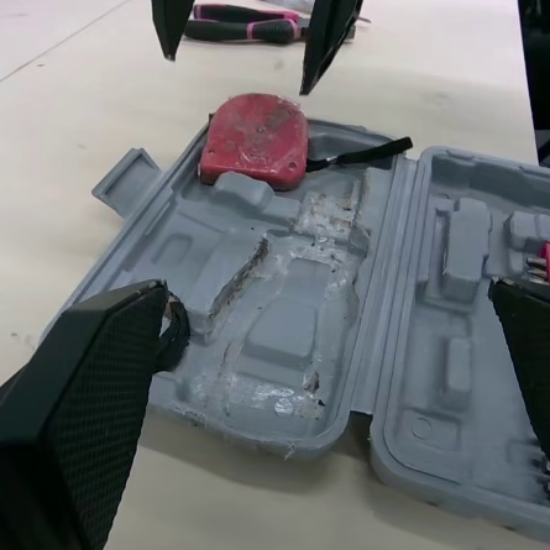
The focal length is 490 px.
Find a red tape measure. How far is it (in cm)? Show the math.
Pixel: (257, 140)
Edges: (208, 136), (308, 143)
Apparent size = √((308 − 208)² + (143 − 136)²) = 100 px
True size ≈ 5.7 cm
Depth = focal length × true size / apparent size = 490 × 5.7 / 100 = 27.9 cm
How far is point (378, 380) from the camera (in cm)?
18.3
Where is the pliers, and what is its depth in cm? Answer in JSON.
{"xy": [257, 21], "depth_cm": 45.3}
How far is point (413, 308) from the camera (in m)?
0.212
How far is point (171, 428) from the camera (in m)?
0.182
